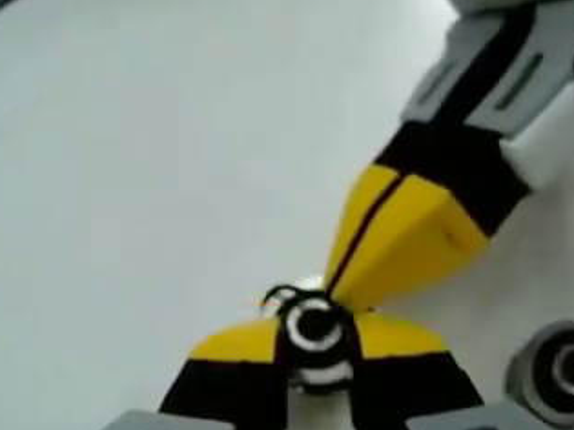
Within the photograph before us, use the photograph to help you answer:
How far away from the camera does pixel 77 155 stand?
9.43 inches

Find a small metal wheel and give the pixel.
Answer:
(314, 325)

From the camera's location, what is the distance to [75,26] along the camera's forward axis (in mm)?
431

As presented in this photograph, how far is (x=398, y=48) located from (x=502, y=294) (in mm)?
209

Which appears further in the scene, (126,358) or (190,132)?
(190,132)

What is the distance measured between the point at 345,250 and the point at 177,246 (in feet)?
0.297

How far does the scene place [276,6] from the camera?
356 millimetres

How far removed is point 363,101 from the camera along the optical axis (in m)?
0.234

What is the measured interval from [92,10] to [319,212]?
51.4 centimetres

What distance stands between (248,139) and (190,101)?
0.068 metres

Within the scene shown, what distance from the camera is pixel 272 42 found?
0.302 meters

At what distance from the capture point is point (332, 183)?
0.195 metres

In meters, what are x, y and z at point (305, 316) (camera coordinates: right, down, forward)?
(0.006, 0.035, 0.132)

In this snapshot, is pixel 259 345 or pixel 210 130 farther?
pixel 210 130

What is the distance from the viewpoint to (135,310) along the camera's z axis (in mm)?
163

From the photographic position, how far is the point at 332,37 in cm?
29.5

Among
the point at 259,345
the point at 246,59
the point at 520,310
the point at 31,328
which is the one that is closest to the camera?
the point at 259,345

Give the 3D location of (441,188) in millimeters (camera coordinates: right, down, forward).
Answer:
(43, -6, 103)

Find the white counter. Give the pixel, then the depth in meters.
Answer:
[79,206], 0.208 meters
